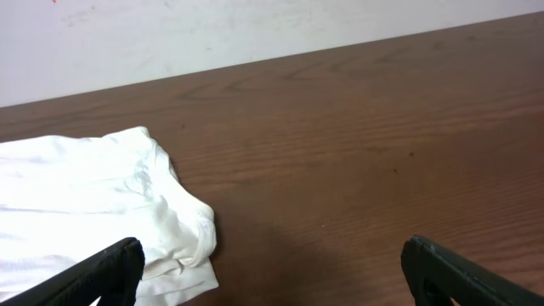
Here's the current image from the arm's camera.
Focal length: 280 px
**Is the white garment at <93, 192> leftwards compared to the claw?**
yes

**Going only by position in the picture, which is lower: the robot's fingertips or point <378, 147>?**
the robot's fingertips

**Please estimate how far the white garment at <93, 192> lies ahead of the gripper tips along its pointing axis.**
133 millimeters

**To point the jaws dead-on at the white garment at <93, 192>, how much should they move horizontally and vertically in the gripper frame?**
left by 160 millimeters, then down by 67 millimeters

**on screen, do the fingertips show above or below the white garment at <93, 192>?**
below

